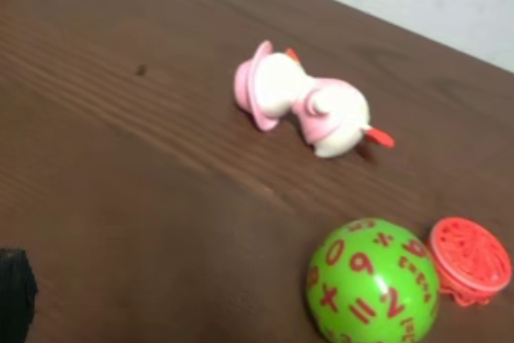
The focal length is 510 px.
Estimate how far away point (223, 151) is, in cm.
35.7
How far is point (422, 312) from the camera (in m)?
0.233
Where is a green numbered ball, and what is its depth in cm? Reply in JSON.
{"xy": [370, 274], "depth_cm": 23.3}
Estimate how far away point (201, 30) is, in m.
0.480
